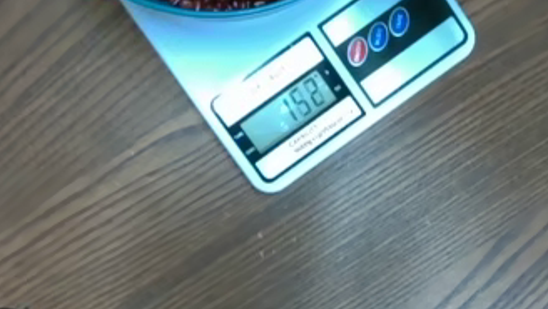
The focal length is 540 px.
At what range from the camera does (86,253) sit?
1.047 ft

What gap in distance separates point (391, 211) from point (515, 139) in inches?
3.35

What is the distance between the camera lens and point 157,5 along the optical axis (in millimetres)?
218

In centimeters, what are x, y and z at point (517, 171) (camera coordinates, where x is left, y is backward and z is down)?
(-14.4, -31.4, 1.0)

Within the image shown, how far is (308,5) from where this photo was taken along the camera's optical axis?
0.298 m

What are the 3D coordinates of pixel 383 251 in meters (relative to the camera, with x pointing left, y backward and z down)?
(-0.064, -0.315, 0.057)

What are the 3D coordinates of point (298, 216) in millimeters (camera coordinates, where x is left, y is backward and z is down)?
(-14, -317, 36)

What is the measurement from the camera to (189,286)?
1.041ft

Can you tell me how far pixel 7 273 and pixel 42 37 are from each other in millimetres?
139

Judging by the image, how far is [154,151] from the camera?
1.050 feet

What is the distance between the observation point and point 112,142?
0.321 metres

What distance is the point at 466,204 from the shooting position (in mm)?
315

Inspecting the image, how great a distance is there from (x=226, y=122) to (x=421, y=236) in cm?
13.1

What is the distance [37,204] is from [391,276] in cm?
21.0

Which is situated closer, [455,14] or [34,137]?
[455,14]

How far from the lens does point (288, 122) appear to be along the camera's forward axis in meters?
0.302

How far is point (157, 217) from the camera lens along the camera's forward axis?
0.319 metres

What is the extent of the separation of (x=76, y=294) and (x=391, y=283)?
0.183 m

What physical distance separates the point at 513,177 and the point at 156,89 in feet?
0.711
